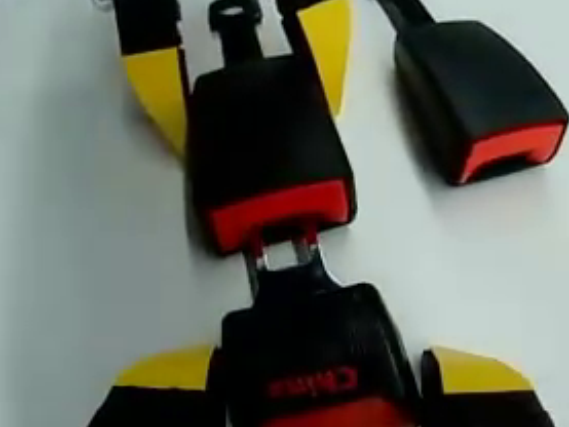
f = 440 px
Q: i need the depth for the spot at 545,350
[1] 0.012 metres [2] 0.025 metres [3] 0.121 metres [4] 0.055 metres
A: [3]
Q: i need the depth for the spot at 465,358
[1] 0.099 metres [2] 0.179 metres
A: [1]
Q: i need the depth for the spot at 541,70
[1] 0.178 metres [2] 0.348 metres [3] 0.091 metres
A: [1]
Q: i need the depth for the spot at 399,360
[1] 0.033 metres [2] 0.197 metres [3] 0.060 metres [4] 0.109 metres
A: [4]
